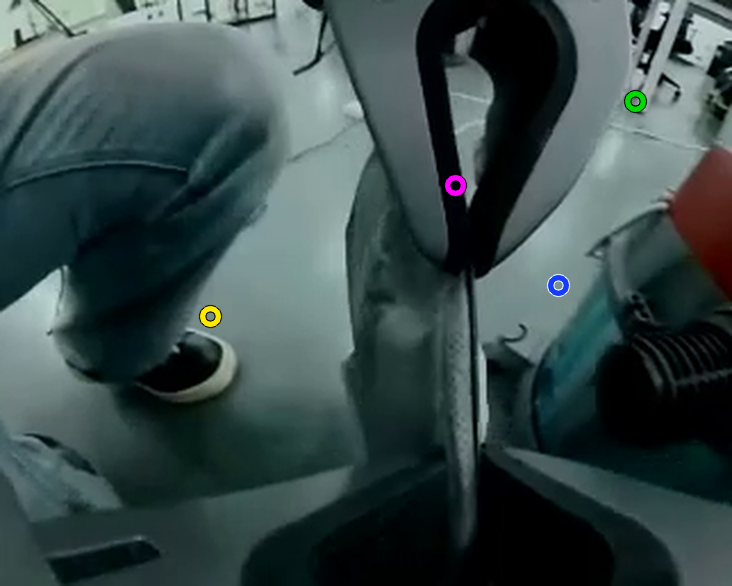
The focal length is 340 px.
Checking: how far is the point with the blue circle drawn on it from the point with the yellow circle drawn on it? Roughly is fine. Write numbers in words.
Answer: sixty-six centimetres
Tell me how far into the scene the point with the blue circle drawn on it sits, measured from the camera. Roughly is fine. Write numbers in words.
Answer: sixty centimetres
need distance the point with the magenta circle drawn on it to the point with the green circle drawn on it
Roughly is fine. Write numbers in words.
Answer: two hundred fifteen centimetres
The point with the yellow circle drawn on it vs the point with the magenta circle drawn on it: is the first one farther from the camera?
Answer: yes
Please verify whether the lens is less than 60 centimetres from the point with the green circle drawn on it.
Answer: no
